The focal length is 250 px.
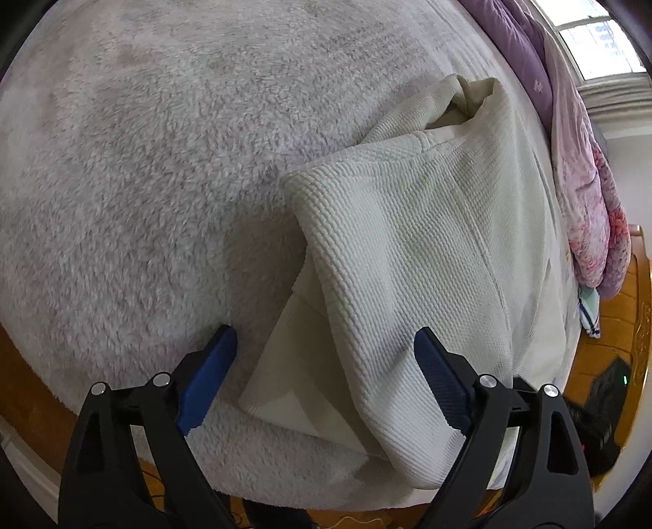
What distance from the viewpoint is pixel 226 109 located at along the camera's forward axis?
0.100 metres

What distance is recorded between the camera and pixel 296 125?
11.8 centimetres

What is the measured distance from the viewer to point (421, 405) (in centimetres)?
12.1

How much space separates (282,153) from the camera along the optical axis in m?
0.114

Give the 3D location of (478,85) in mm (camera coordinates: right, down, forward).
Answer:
(138, -160, 151)

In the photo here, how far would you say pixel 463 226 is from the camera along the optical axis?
135 millimetres

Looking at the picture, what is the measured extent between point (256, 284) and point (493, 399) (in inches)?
4.19

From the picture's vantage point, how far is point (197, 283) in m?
0.098

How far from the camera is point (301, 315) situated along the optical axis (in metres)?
0.113

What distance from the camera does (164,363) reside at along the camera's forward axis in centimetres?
9.1

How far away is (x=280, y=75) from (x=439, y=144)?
10.3cm

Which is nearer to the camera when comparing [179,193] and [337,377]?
[179,193]

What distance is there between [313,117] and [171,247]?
10.0 cm

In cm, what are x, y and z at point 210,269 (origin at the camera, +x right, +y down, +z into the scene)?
(-5.0, 0.4, 10.1)

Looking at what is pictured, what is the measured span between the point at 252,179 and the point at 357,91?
0.326ft

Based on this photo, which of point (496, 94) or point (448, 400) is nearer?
point (448, 400)

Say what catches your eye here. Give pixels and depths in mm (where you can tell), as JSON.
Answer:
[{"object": "cream waffle-knit sweater", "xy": [408, 252], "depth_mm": 122}, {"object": "bright window", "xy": [599, 36]}, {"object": "fluffy grey-white blanket", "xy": [164, 163], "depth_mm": 89}]

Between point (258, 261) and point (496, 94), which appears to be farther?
point (496, 94)
